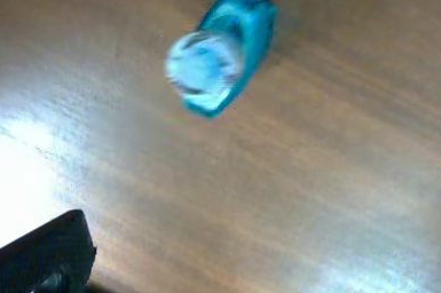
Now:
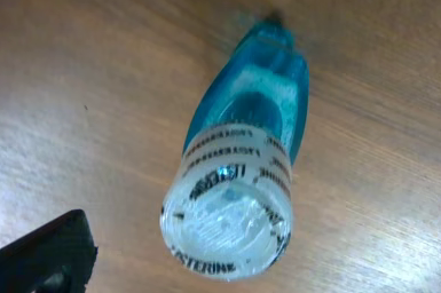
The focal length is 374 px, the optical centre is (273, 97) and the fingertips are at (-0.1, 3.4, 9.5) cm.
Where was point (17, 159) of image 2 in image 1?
[63, 92]
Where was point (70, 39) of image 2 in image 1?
[111, 0]
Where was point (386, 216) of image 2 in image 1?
[345, 163]
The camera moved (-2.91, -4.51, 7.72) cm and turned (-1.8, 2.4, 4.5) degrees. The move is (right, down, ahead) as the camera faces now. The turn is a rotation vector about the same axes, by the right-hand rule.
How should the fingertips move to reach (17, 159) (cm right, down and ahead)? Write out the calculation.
In image 1: (63, 92)
Lens distortion: small
Corrected for the turn = (63, 92) rotated by (1.8, -2.4, -4.5) degrees = (42, 98)
Disparity in y = 98 - 159 = -61 px
Pixels from centre = 98 - 97 = 1 px
Depth = (focal length * move down - pixels from centre * move ahead) / disparity = (374 * (-4.51) - 1 * 7.72) / (-61) = (-1686.74 - 7.72) / (-61) = -1694.46 / (-61) = 27.8 cm
Right of the camera ~ -19.3 cm
Down from the camera ~ 4.7 cm
Offset = (right, down, depth) - fingertips = (-19.3, 4.7, 27.8) - (-0.1, 3.4, 9.5) = (-19.2, 1.3, 18.3) cm
If I closed now, would that point be between the fingertips? no
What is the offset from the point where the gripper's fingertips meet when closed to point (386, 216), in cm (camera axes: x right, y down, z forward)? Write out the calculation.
In image 1: (345, 163)
Lens distortion: small
Corrected for the turn = (345, 163) rotated by (1.8, -2.4, -4.5) degrees = (333, 145)
Disparity in y = 145 - 216 = -71 px
Pixels from centre = 145 - 97 = 48 px
Depth = (focal length * move down - pixels from centre * move ahead) / disparity = (374 * (-4.51) - 48 * 7.72) / (-71) = (-1686.74 - 370.56) / (-71) = -2057.3 / (-71) = 29.0 cm
Right of the camera ~ 8.8 cm
Down from the camera ~ 9.4 cm
Offset = (right, down, depth) - fingertips = (8.8, 9.4, 29.0) - (-0.1, 3.4, 9.5) = (8.9, 6.0, 19.5) cm
If I closed now, would that point be between the fingertips? no
